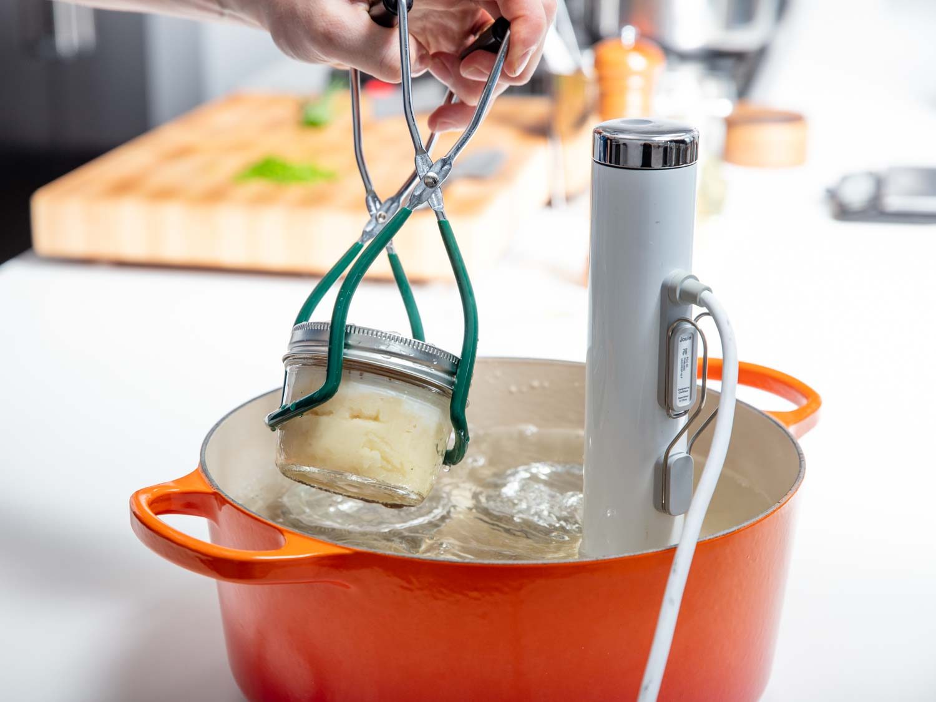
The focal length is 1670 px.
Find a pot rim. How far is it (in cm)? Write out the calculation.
Pixel: (484, 561)
Edges: (217, 492), (797, 487)
Span in pixels = √((797 − 217)² + (492 − 487)²) = 580 px
Actual span ≈ 24.0 cm
Depth = focal length × actual span ÷ span in pixels = 1670 × 24.0 ÷ 580 = 69.1 cm
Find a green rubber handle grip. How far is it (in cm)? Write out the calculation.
Pixel: (465, 346)
Edges: (447, 219), (460, 460)
Span in pixels = √((460 − 447)² + (460 − 219)²) = 241 px
Actual span ≈ 10.1 cm
Depth = focal length × actual span ÷ span in pixels = 1670 × 10.1 ÷ 241 = 70.0 cm
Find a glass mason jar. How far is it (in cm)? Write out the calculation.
Pixel: (368, 415)
Edges: (319, 322), (413, 503)
Span in pixels = √((413 − 319)² + (503 − 322)²) = 204 px
Actual span ≈ 8.5 cm
Depth = focal length × actual span ÷ span in pixels = 1670 × 8.5 ÷ 204 = 69.6 cm
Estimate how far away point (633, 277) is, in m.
0.705
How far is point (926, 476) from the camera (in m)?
1.026
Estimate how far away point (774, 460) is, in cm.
78.0
